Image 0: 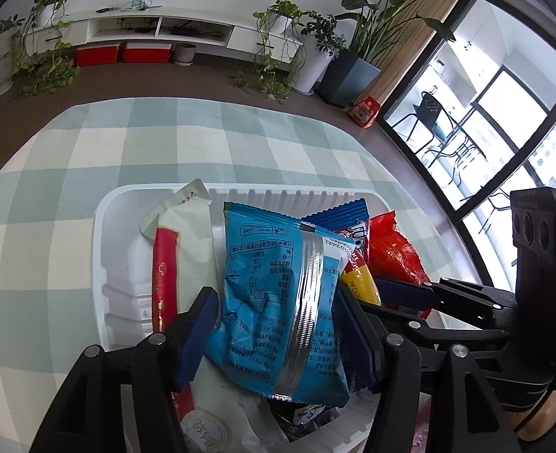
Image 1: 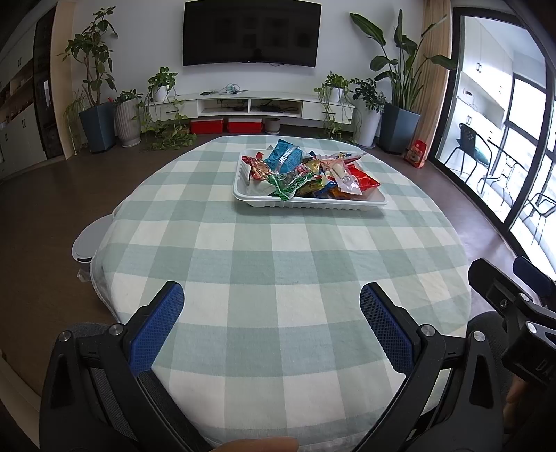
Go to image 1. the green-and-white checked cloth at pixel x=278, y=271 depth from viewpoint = 30.1 centimeters.
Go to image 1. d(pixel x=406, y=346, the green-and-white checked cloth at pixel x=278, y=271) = 24.3 centimeters.
